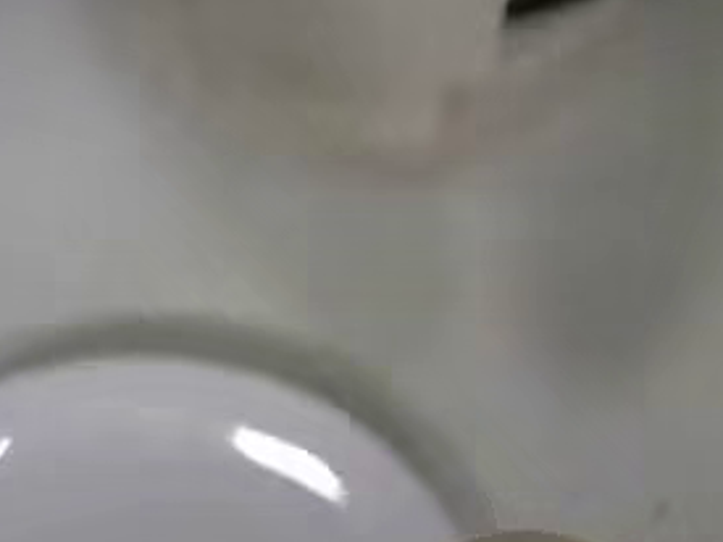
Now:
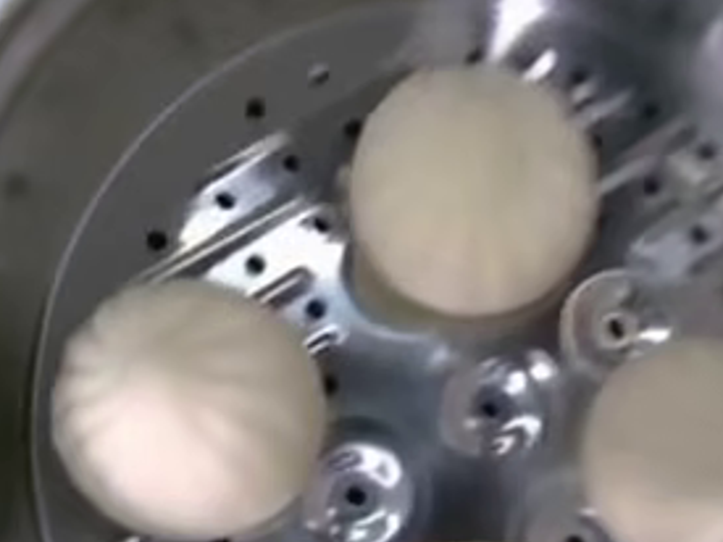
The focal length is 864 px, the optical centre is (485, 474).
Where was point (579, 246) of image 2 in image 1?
out of view
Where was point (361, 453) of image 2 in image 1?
out of view
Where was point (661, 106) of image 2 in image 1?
out of view
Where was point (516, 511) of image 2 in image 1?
out of view
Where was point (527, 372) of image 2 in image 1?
out of view
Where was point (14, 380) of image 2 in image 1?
out of view
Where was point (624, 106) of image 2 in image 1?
out of view
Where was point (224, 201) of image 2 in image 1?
out of view
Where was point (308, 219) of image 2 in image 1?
out of view
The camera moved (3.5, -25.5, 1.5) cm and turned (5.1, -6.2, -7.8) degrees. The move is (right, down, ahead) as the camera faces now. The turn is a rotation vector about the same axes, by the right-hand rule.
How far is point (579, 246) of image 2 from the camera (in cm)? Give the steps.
In image 1: out of view, so can't triangulate
Estimated depth ≈ 26.3 cm
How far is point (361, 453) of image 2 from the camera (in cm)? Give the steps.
In image 1: out of view, so can't triangulate
Estimated depth ≈ 27.4 cm
